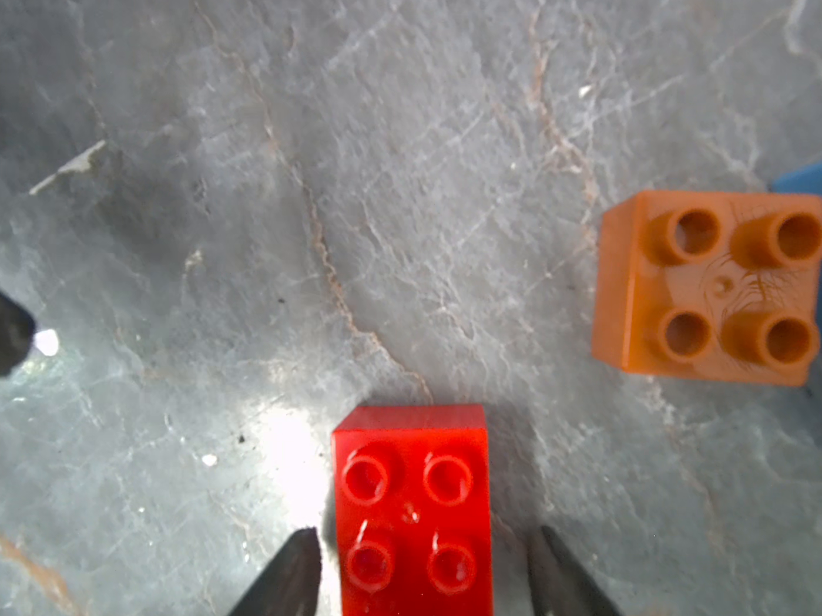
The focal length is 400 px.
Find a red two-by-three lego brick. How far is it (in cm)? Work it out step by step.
Position in the image: (412, 490)
Opposite edges: (337, 544), (491, 537)
Span in the image = sqrt((491 - 337)^2 + (544 - 537)^2) = 154 px
True span: about 3.1 cm
Distance from the camera = focal length * true span / span in the image = 400 * 3.1 / 154 = 8.1 cm
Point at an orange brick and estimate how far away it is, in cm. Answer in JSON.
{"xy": [710, 289], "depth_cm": 7.1}
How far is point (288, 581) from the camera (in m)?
0.076
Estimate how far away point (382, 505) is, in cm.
8.0
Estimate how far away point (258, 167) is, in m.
0.099
